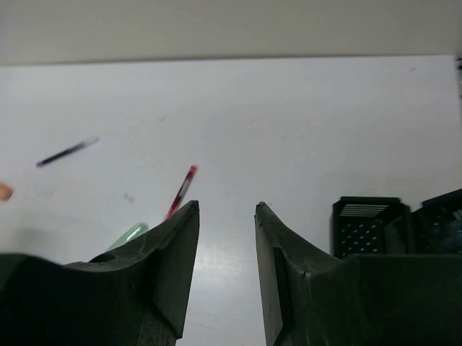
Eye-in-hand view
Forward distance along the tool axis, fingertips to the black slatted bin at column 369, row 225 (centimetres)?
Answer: 12.8 centimetres.
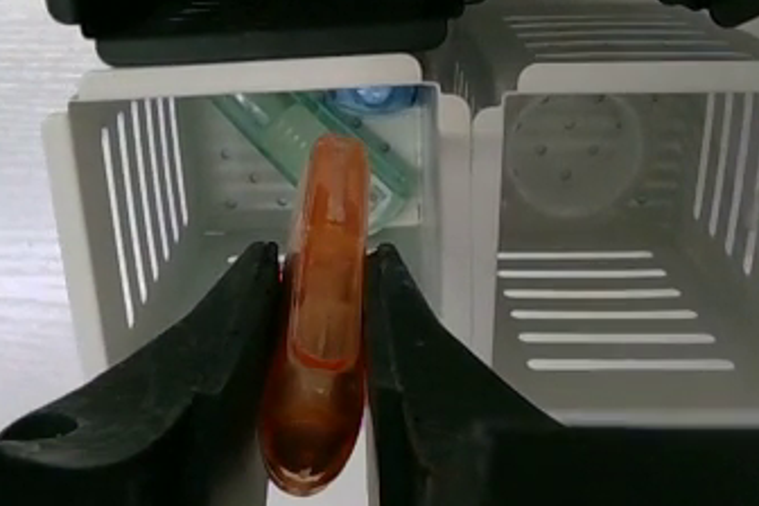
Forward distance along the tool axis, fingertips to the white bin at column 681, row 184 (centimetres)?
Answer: 9.0 centimetres.
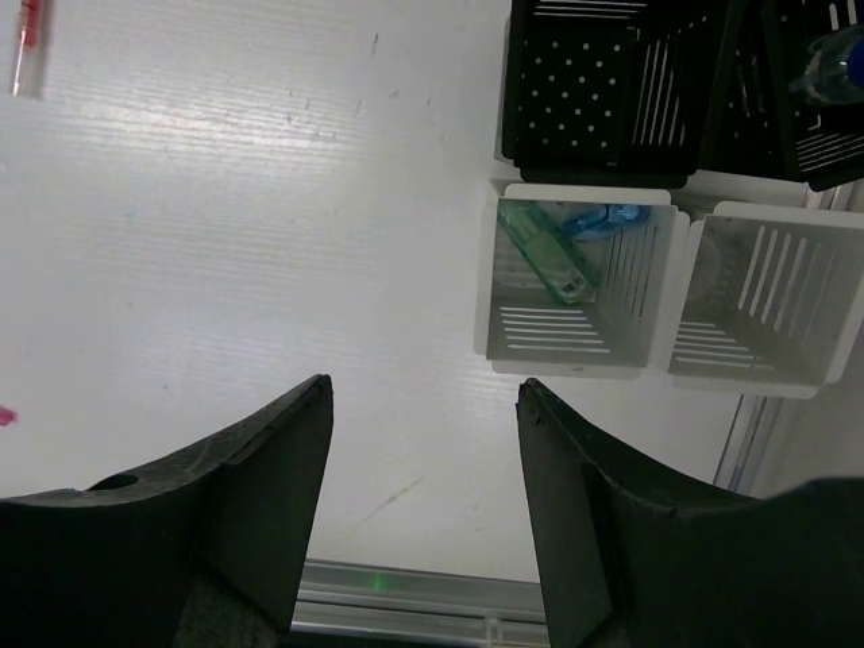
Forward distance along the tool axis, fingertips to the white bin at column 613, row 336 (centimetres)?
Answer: 9.3 centimetres.
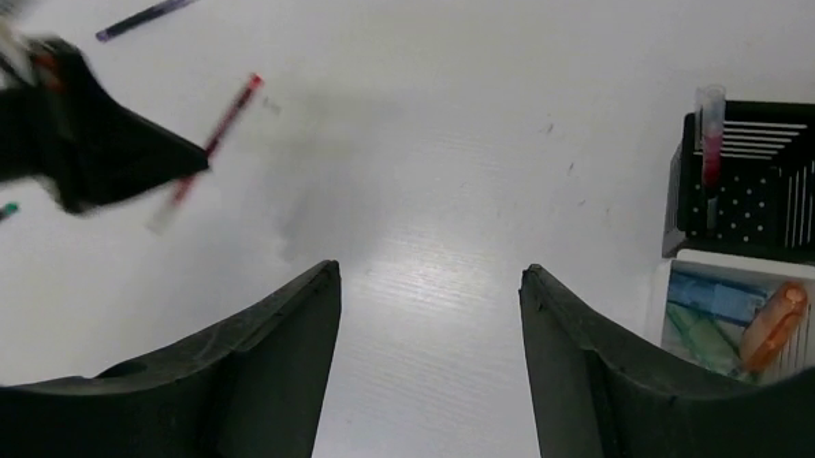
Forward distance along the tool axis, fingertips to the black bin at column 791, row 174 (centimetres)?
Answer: 16.6 centimetres.
